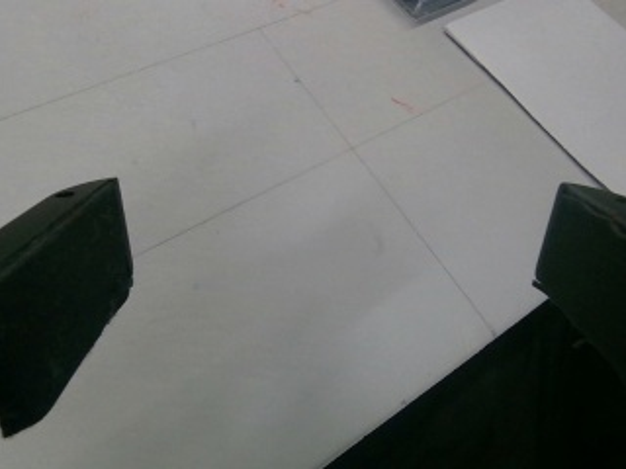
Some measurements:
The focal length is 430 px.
Estimate depth: point (153,407). Give it in m. Digits only.
0.153
Does the gap between the lens and point (507,38) exceed 0.12 metres?
Yes.
From the camera, how far is point (110,149) in m? Digits only.
0.193
What's the z-distance of point (519,327) from the camera in m? Digits only.
0.180
